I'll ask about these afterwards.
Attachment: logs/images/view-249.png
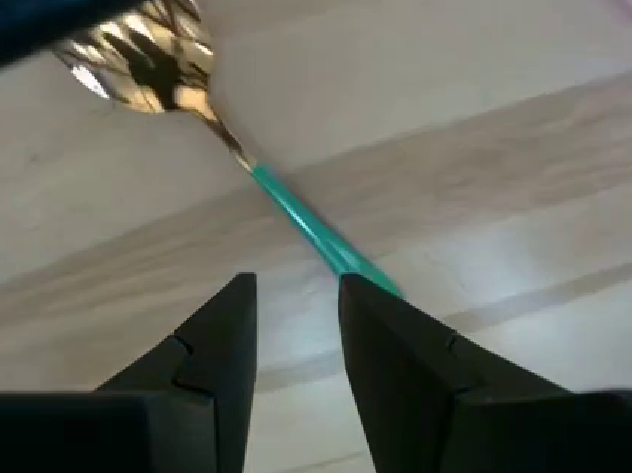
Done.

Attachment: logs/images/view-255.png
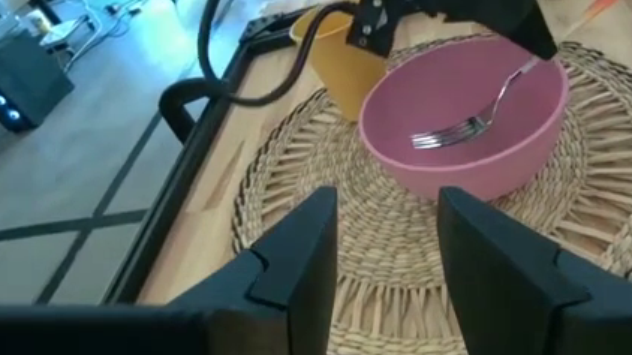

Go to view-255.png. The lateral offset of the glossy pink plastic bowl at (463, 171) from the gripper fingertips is 6.3 cm to the right.
